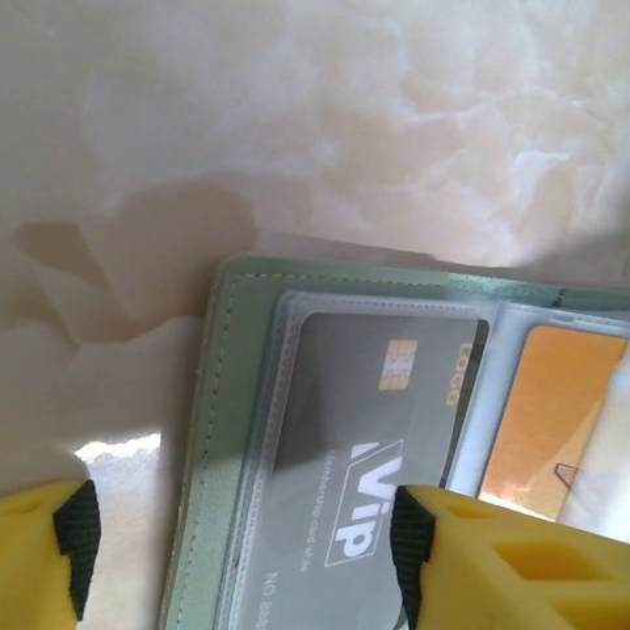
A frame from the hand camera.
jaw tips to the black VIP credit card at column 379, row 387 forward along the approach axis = 2.0cm
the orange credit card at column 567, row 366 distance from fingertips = 8.6cm
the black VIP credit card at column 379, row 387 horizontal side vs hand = right
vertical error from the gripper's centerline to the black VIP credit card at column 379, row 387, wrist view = up: 1.3cm
